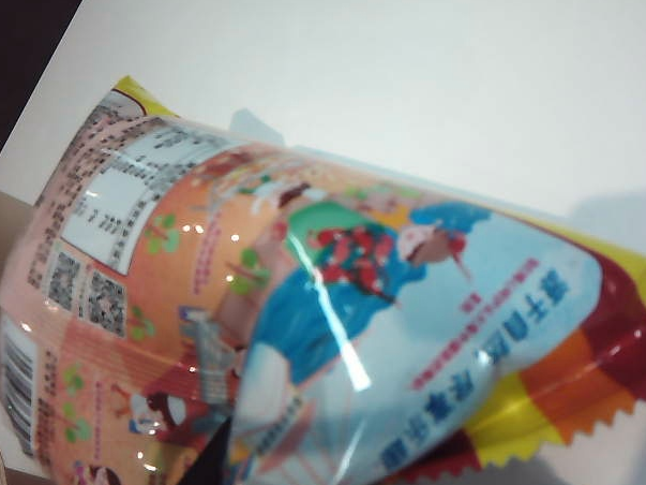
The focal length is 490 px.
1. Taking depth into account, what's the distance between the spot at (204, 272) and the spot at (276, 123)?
roughly 12.1 cm
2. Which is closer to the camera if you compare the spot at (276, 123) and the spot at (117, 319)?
That's the spot at (117, 319).
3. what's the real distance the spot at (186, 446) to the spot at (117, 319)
Estimated: 3.2 cm.
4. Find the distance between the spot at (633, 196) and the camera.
It's roughly 10.5 cm from the lens.
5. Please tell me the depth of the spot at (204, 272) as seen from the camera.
Approximately 9.6 cm.
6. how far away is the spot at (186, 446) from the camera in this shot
The camera is 10.3 cm from the spot at (186, 446).
